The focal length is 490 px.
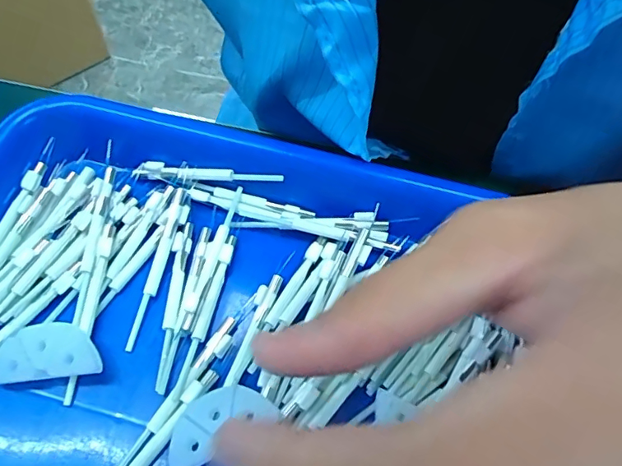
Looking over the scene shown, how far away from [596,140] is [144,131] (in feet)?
0.654

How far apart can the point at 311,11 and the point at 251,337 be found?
120mm

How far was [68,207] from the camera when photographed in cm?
20.8

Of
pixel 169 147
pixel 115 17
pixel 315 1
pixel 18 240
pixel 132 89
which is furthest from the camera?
pixel 115 17

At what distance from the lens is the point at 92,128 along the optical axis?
226 millimetres

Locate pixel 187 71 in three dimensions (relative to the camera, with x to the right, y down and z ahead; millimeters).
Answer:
(-310, -406, 1217)

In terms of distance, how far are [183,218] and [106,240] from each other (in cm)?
3.2

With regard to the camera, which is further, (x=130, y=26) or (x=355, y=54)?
(x=130, y=26)

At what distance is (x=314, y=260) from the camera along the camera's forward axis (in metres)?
0.206

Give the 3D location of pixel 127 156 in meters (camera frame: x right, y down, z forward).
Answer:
(-0.086, -0.036, 0.225)

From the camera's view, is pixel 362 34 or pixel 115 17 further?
pixel 115 17

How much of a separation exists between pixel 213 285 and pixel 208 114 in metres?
1.037

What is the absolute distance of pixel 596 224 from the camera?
0.350 ft

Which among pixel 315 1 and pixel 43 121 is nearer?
pixel 315 1

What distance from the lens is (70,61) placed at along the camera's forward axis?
113.7cm

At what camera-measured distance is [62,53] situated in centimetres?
110.7

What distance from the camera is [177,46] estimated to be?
1.263 metres

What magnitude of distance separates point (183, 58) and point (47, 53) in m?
0.314

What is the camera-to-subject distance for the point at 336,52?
0.569 ft

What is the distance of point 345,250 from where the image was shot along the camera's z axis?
8.10 inches

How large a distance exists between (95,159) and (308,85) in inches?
4.13

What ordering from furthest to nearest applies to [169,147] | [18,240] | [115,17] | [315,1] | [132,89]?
[115,17] → [132,89] → [169,147] → [18,240] → [315,1]

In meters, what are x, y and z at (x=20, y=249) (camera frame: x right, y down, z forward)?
(-0.118, 0.007, 0.195)
